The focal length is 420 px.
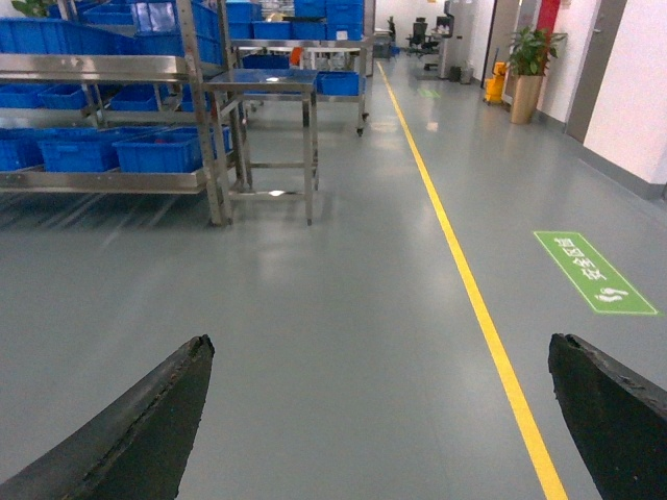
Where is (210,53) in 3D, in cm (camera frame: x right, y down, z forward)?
(-76.7, -122.0, 247.3)

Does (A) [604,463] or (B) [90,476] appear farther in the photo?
(A) [604,463]

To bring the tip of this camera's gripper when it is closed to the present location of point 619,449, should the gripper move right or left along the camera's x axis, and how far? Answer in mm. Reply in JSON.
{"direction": "right", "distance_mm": 44}

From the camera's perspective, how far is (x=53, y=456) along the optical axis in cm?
6.4

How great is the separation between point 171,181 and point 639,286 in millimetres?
2332

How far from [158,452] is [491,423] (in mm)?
1377

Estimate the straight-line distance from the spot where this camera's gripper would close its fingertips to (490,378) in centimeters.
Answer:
147.6

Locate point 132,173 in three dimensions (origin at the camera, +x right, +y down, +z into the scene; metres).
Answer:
(-1.063, -0.442, 2.152)

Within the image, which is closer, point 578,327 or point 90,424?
point 90,424

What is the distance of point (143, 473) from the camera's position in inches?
2.83

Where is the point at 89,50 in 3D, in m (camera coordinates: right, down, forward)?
(-1.236, -1.033, 2.063)

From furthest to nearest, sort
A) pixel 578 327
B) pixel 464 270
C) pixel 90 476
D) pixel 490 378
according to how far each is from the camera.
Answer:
pixel 464 270 → pixel 578 327 → pixel 490 378 → pixel 90 476

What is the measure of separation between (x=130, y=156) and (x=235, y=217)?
0.670 m

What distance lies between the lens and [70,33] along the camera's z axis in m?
1.919

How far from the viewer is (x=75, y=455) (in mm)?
64

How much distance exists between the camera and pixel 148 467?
7.4cm

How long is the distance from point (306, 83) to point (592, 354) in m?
2.183

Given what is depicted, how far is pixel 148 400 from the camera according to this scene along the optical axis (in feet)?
0.247

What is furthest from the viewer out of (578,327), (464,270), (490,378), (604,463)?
(464,270)

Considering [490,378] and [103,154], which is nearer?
[490,378]

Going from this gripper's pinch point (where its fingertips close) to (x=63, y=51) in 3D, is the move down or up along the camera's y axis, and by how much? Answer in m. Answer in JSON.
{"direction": "up", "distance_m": 0.973}

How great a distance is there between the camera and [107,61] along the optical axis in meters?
1.862

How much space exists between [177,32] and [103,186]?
36.09 inches

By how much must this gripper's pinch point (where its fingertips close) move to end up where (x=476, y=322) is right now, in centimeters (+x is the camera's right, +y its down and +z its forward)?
(54.5, 23.3, 159.4)

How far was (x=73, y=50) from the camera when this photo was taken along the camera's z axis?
1951mm

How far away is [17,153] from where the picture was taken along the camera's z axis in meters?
2.205
